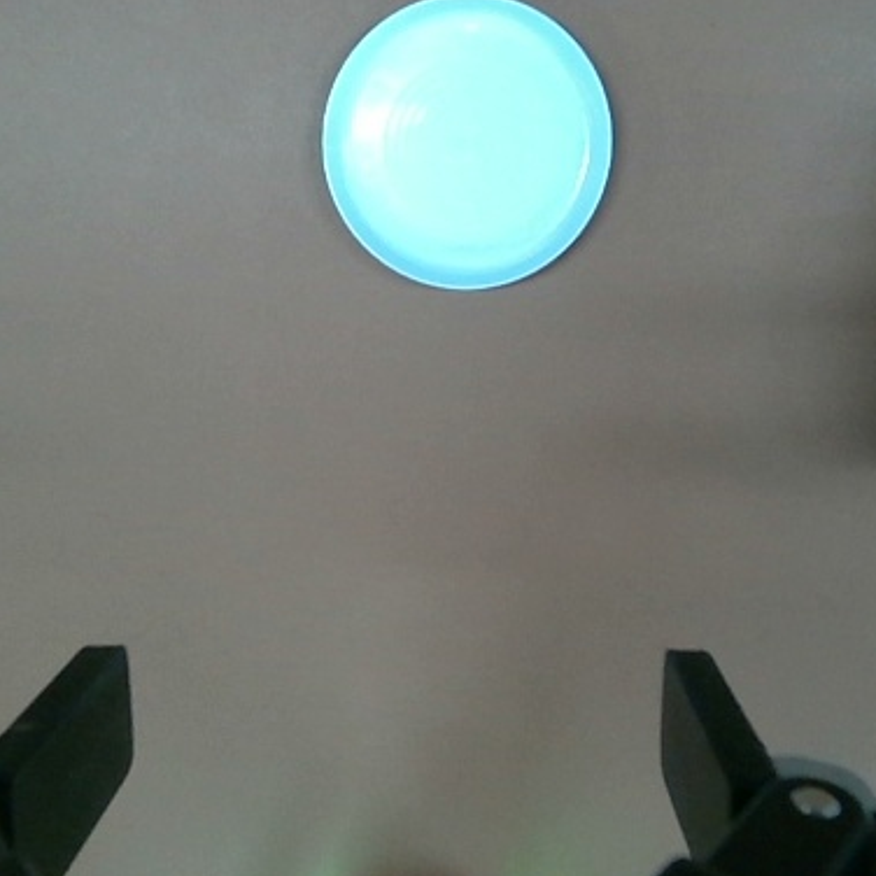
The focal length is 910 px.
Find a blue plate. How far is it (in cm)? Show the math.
Pixel: (469, 115)
Endpoints: (325, 140), (611, 140)
Size in the image = 611 - 325 = 286 px
True size ≈ 18.3 cm
Depth = focal length × true size / size in the image = 910 × 18.3 / 286 = 58.2 cm
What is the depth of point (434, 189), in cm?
59.0
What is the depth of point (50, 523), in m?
0.66
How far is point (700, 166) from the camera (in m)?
0.58
